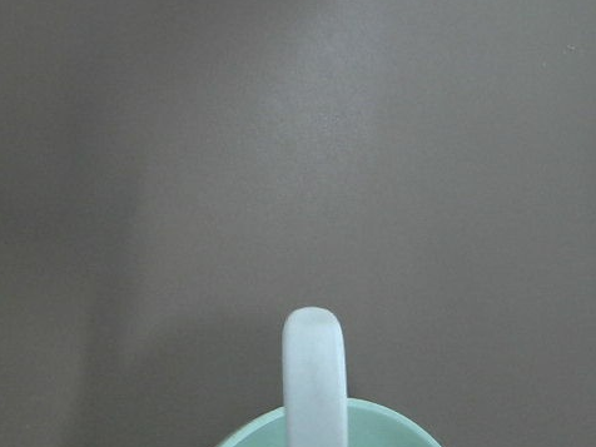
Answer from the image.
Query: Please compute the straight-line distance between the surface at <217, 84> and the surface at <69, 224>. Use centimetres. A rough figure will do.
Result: Somewhere around 10 centimetres.
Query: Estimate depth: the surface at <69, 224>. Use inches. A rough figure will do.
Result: It's 10 inches away.
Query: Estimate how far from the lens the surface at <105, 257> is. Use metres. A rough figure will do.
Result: Roughly 0.26 metres.
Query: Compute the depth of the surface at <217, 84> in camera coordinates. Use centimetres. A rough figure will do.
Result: Looks like 30 centimetres.
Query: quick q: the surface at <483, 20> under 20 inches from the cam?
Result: yes
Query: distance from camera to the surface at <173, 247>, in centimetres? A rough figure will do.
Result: The surface at <173, 247> sits about 27 centimetres away.
